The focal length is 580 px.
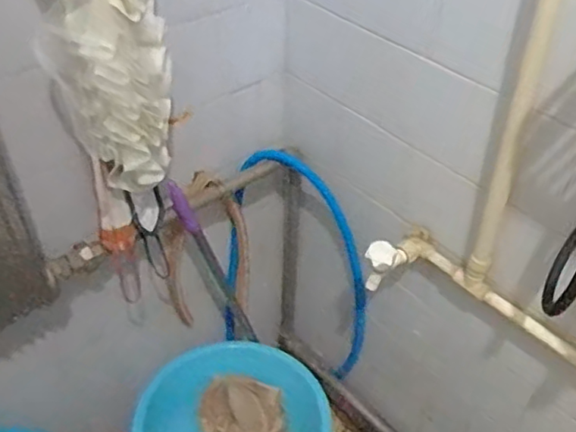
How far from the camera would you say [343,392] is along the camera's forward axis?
4.435 feet

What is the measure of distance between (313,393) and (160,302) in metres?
0.346

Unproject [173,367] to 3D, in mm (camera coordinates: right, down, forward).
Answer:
(-211, 278, 1120)

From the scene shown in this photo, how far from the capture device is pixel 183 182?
39.33 inches

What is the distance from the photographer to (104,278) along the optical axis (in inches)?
37.36

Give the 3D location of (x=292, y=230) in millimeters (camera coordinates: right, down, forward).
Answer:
(13, 27, 1253)

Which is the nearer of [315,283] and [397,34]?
[397,34]

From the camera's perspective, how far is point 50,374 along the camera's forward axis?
38.80 inches

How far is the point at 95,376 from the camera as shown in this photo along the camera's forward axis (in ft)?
3.401

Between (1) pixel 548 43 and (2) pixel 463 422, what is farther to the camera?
(2) pixel 463 422

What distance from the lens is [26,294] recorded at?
82.9 centimetres

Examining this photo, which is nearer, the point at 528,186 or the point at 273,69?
the point at 528,186

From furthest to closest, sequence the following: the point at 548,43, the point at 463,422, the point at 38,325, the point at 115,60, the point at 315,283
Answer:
the point at 315,283 → the point at 463,422 → the point at 38,325 → the point at 115,60 → the point at 548,43

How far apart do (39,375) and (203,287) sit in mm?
318

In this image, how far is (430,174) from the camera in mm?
1179

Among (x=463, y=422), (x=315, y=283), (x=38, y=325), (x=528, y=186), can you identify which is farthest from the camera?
(x=315, y=283)

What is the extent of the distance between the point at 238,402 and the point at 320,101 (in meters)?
0.590

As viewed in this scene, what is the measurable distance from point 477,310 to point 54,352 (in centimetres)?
67.7

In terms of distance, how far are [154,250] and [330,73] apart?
437 mm

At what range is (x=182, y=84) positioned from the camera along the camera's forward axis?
894 mm

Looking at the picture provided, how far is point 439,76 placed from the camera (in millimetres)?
1076

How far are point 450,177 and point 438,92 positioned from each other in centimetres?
18.5

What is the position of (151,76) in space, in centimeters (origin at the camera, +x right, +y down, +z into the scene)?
(-17.0, -17.7, 72.0)
